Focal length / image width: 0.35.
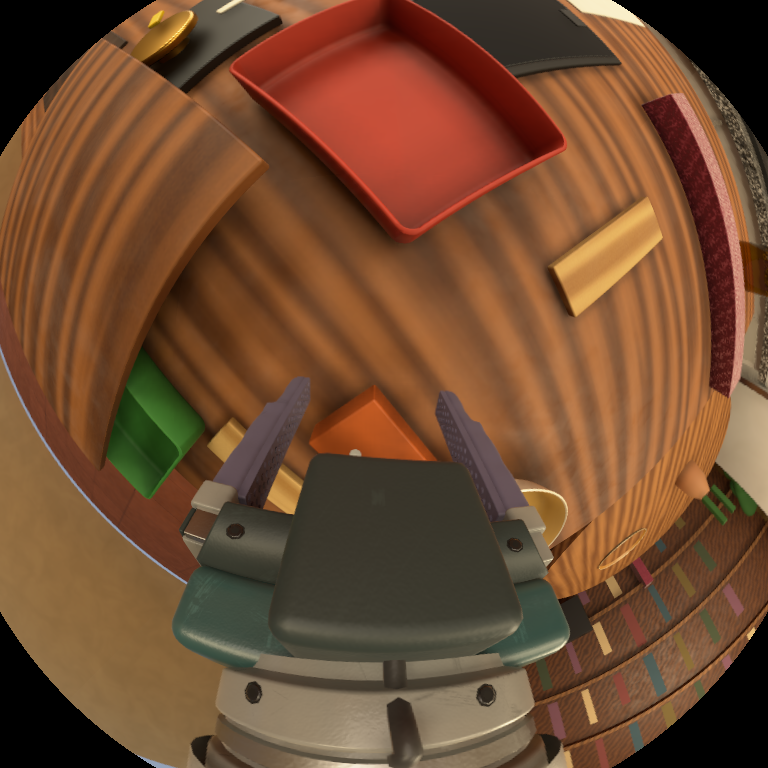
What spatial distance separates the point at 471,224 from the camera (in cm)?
15.0

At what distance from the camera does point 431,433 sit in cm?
21.2

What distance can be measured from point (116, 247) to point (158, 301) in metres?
0.055

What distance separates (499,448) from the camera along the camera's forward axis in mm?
222

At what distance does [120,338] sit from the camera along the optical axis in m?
0.114

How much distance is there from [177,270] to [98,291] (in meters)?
0.080

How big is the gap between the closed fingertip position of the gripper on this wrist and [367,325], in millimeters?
48

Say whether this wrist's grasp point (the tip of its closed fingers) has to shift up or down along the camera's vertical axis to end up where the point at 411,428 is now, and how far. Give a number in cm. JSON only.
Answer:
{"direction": "down", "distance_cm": 2.7}

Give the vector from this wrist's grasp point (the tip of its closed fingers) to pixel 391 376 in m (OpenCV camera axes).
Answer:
(0.011, -0.013, 0.024)

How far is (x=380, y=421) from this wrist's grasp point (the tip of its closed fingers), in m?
0.019

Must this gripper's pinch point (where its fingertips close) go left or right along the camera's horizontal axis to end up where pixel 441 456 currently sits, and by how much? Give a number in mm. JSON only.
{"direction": "right", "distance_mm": 56}

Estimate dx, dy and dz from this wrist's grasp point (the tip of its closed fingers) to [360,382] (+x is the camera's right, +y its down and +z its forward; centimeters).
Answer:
(-1.1, -0.9, 2.5)

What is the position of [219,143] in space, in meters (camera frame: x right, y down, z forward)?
(-0.082, -0.120, 0.078)

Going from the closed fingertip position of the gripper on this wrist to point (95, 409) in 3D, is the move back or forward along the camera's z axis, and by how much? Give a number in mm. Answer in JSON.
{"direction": "back", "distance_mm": 34}

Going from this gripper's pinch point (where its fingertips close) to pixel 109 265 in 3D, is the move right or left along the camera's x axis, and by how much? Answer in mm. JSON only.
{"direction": "left", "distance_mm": 169}

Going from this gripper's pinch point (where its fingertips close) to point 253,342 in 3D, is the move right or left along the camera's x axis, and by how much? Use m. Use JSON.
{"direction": "left", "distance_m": 0.089}

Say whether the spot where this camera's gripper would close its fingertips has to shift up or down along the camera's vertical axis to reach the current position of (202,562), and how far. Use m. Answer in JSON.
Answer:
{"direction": "down", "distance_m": 0.030}

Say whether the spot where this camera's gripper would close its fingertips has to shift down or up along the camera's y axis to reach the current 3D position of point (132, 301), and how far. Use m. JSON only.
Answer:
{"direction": "up", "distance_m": 0.057}

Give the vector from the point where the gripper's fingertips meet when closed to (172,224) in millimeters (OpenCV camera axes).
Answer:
(-105, -91, -76)

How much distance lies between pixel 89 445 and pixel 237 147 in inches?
11.82
